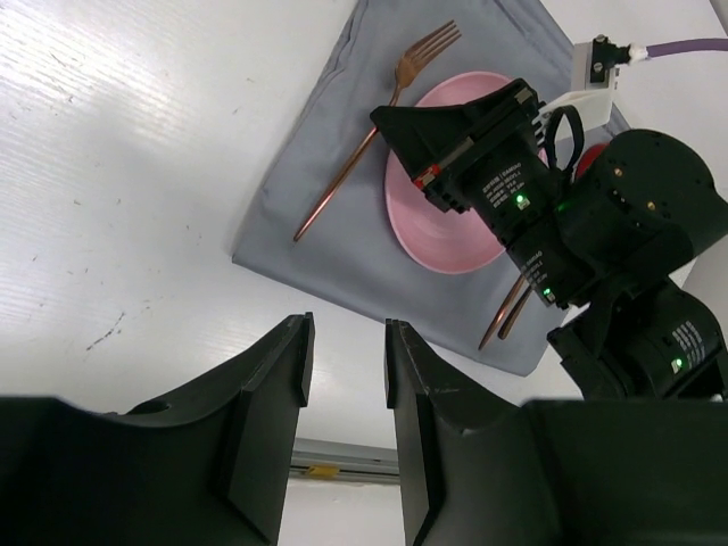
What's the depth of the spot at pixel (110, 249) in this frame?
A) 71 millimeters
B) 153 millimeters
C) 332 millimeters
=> C)
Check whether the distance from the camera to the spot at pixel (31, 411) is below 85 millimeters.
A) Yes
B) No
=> A)
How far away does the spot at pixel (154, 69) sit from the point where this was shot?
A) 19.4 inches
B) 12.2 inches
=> B)
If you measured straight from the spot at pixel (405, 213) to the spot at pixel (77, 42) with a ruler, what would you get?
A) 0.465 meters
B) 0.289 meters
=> B)
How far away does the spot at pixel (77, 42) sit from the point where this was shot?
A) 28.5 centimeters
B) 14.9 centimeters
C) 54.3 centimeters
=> A)
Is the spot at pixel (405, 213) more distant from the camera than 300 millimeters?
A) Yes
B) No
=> A)
